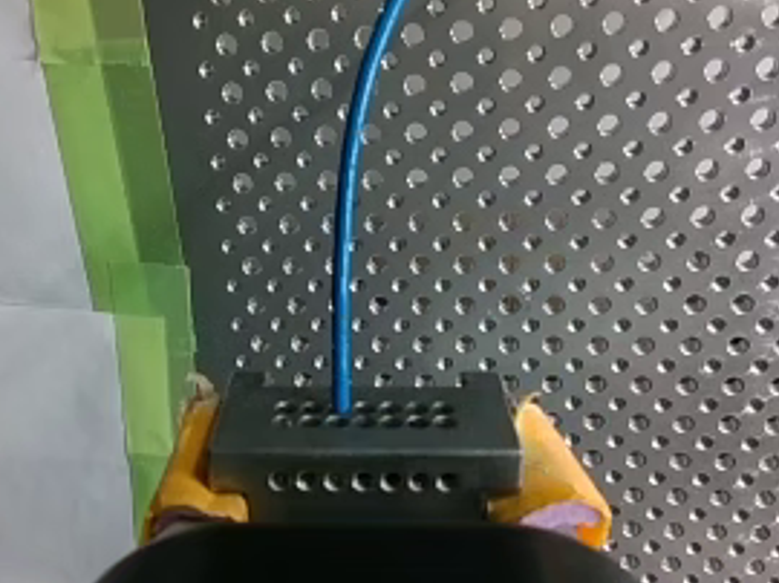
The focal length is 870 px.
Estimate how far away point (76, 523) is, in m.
0.491
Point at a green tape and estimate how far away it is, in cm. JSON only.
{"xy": [93, 53], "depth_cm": 38.2}
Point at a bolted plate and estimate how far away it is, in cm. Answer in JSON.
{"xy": [659, 209], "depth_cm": 37.7}
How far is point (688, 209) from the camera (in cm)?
37.0
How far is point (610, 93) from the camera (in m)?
0.357
